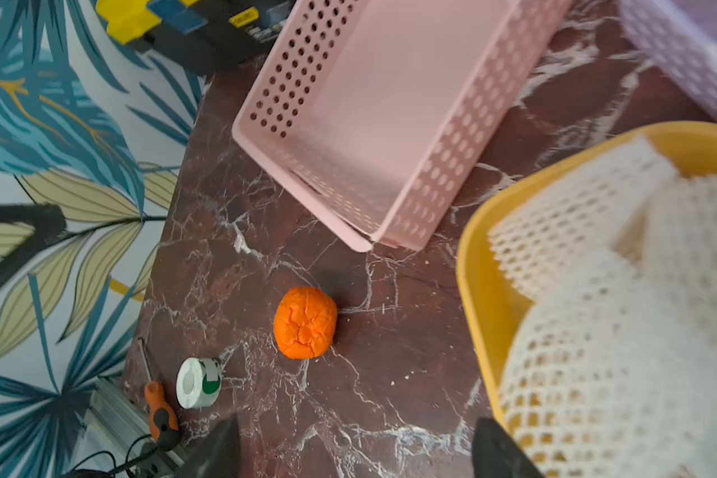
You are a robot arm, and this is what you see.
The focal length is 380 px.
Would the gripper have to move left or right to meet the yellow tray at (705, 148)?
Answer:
Right
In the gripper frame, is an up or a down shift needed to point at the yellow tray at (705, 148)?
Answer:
Up
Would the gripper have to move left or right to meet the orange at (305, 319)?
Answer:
Left
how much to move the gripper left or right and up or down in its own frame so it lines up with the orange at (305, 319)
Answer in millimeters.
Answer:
Left: 47 millimeters, down: 143 millimeters
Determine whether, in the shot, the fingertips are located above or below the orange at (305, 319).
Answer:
Below
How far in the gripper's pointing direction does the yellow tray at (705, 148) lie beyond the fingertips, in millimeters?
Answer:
Roughly 129 millimeters
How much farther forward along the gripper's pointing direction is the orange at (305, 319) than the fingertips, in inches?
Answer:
Roughly 8.4 inches
